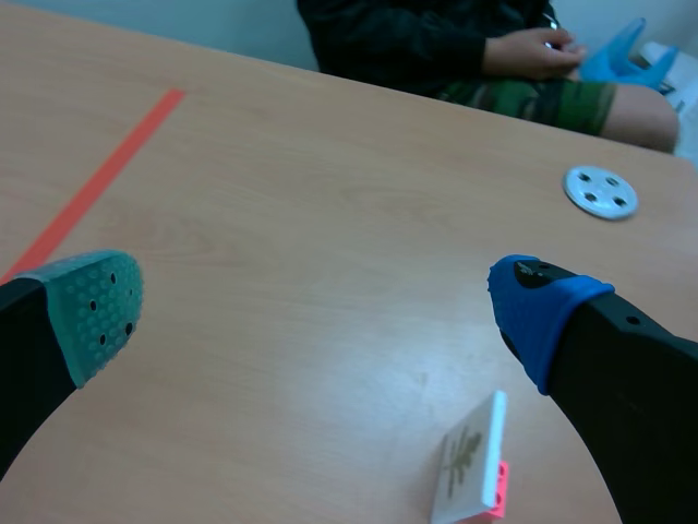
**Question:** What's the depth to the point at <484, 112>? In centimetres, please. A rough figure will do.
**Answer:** 52 cm.

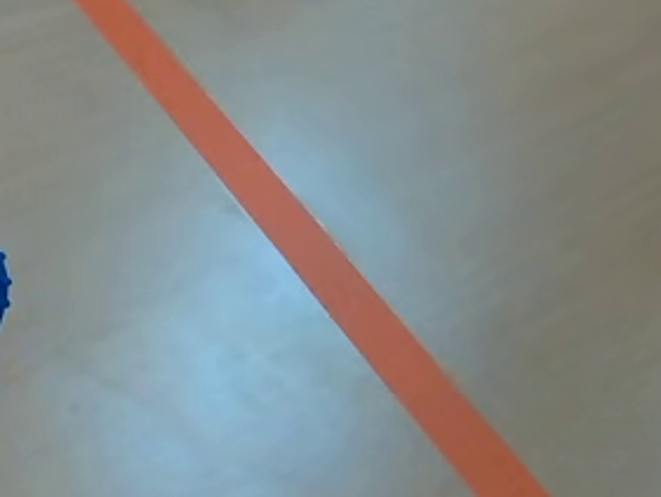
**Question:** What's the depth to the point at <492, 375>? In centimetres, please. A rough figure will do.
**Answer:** 31 cm.

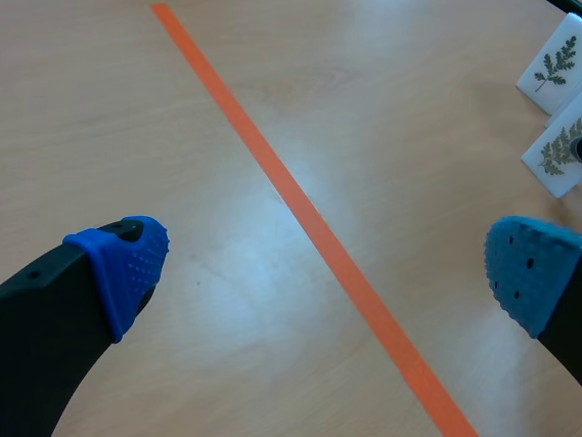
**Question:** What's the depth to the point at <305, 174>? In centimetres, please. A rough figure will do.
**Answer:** 34 cm.

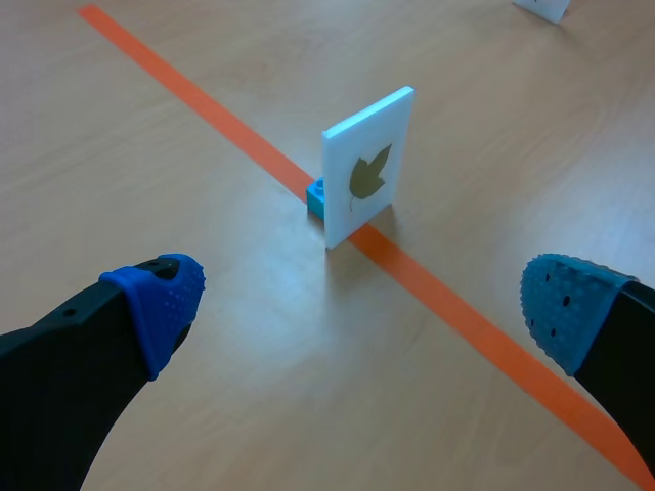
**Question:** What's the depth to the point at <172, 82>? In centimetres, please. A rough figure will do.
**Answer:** 32 cm.

